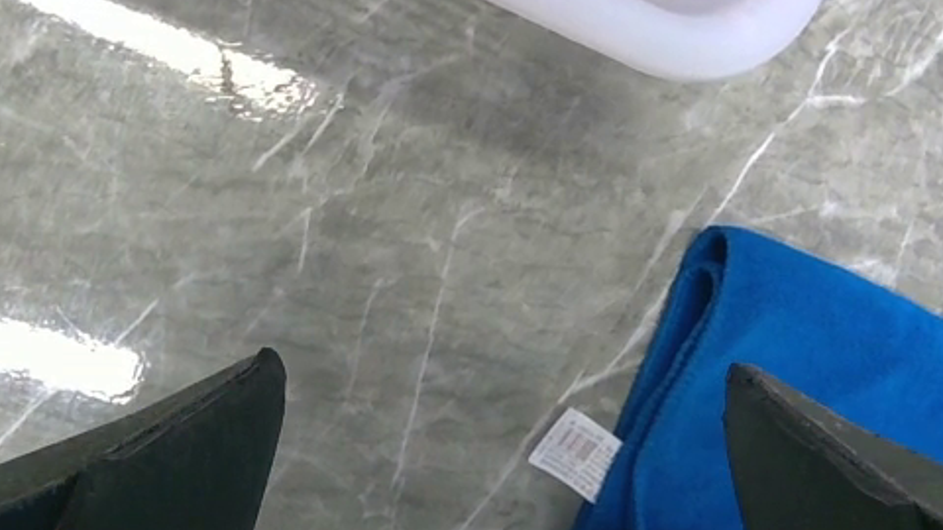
| the white label at 576,452 offset left or right of the fingertips | 0.9 inches right |
| the towel at 898,370 offset left or right of the fingertips | 6.5 inches right |
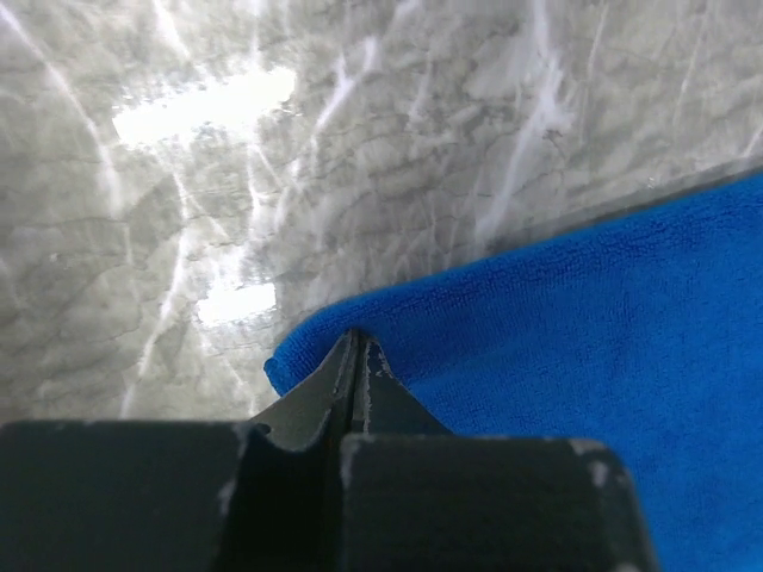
| the royal blue towel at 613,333 offset left or right of the fingertips | 3.3 inches right |
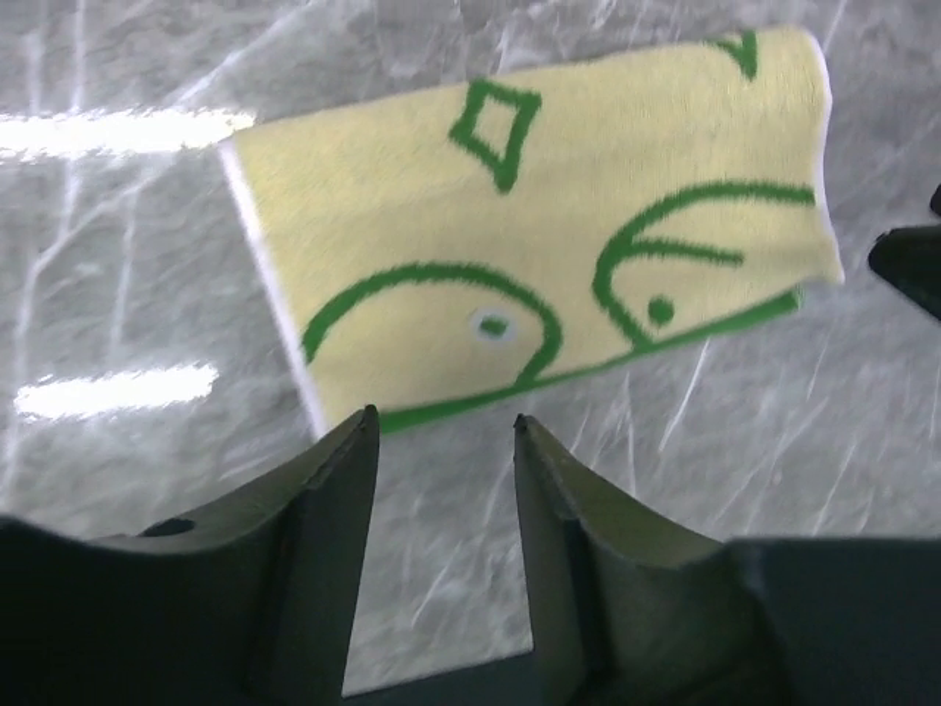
| the towel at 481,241 offset left or right of the fingertips | 0.4 inches right |
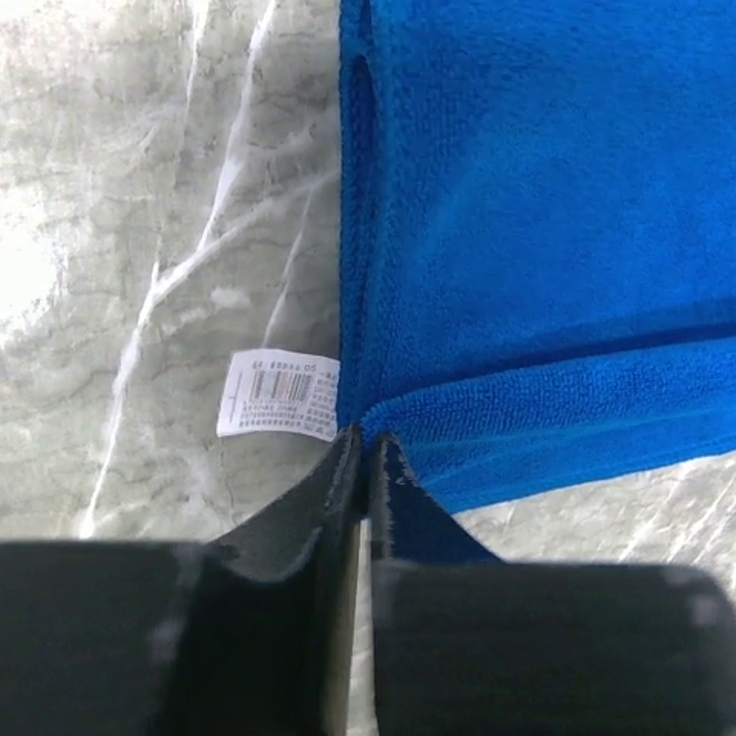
| the royal blue towel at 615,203 offset left or right of the fingertips | 2.6 inches right |
